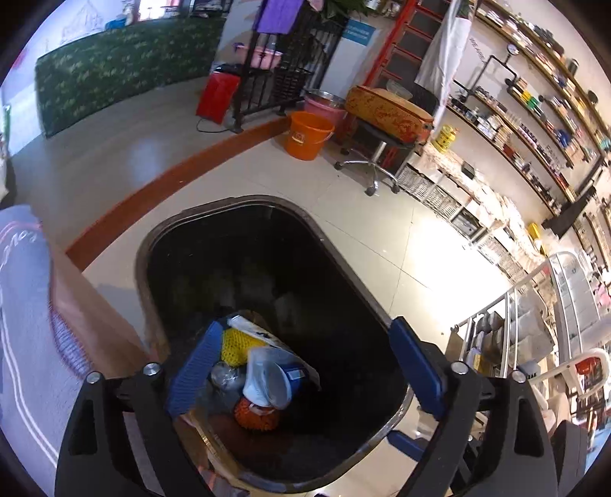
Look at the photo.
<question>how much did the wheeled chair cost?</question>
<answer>Can't tell the chair's price from a photo.</answer>
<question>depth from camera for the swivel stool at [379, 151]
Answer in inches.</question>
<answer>about 54.4 in</answer>
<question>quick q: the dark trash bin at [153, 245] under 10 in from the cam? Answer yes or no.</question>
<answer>yes</answer>
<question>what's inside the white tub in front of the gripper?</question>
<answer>the tub is black, not white; it holds a few cleaning items</answer>
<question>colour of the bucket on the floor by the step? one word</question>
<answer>Orange</answer>
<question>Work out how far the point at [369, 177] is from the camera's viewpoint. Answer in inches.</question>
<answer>about 60.5 in</answer>
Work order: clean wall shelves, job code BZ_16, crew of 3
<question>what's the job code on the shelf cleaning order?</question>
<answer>BZ_16</answer>
